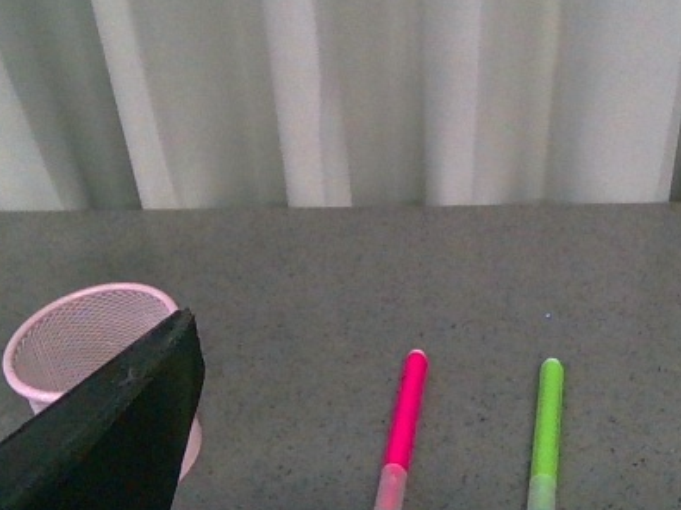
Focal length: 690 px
Tell me the horizontal and vertical moves to align the end effector with the pink pen. Use millimeters. Roughly is fine. To line the gripper up with the pink pen, it should move 15 millimeters to the left and 277 millimeters down.
If we only count the gripper's forward direction, how far is the pink pen from the fingertips? Use millimeters. Roughly is fine. In the gripper's forward direction, the gap from the tips to the pink pen measures 224 millimeters.
